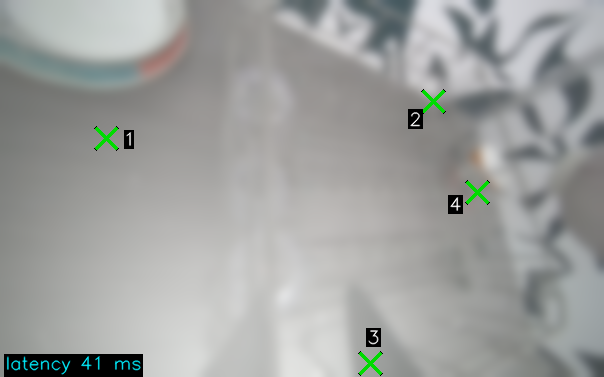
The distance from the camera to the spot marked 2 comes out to 0.636 meters.
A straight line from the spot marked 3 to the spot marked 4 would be 0.599 meters long.
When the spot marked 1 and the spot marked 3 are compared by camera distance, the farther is the spot marked 1.
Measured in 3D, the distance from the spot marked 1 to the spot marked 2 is 0.753 meters.
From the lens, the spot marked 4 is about 0.512 meters away.
